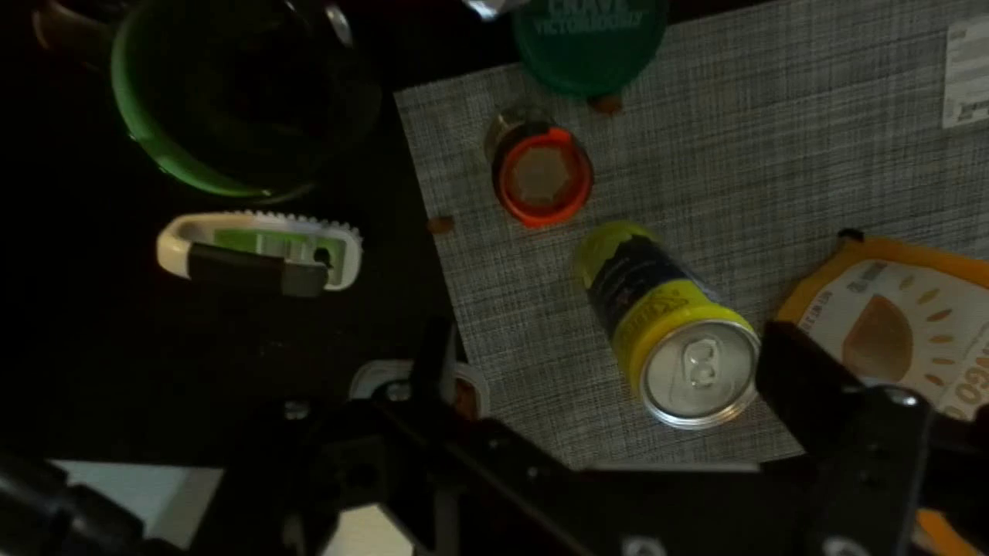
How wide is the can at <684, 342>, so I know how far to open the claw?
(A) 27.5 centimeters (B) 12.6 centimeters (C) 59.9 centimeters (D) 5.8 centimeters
D

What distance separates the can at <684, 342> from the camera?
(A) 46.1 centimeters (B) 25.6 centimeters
B

